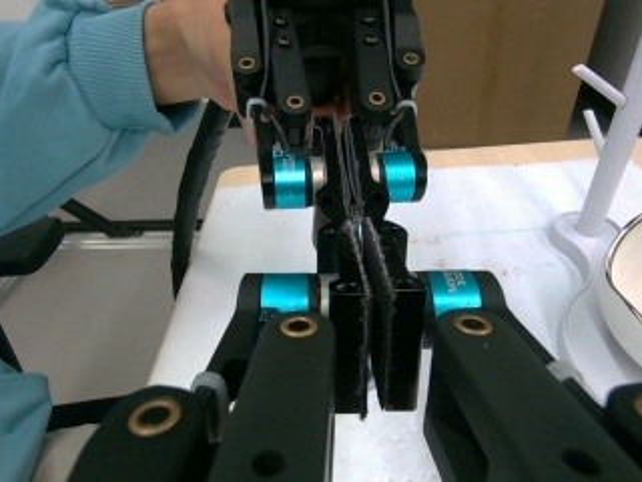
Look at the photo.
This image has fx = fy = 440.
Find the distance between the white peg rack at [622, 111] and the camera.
The white peg rack at [622, 111] sits about 33.5cm away.

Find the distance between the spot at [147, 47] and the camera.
The spot at [147, 47] sits about 24.7cm away.

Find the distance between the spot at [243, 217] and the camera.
The spot at [243, 217] sits about 50.0cm away.

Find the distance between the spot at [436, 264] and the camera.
The spot at [436, 264] sits about 40.8cm away.

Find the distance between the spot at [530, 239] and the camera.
The spot at [530, 239] sits about 42.4cm away.

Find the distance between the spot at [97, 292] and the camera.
The spot at [97, 292] sits about 156.2cm away.

